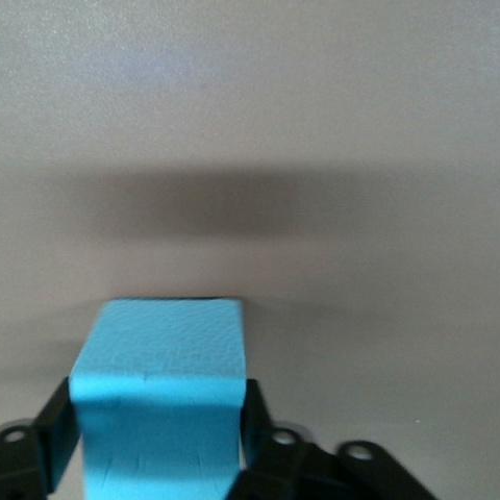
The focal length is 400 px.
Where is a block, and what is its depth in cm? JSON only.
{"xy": [158, 375], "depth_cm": 13.7}
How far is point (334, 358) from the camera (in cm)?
20.3
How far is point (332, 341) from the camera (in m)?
0.20
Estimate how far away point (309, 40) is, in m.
0.16
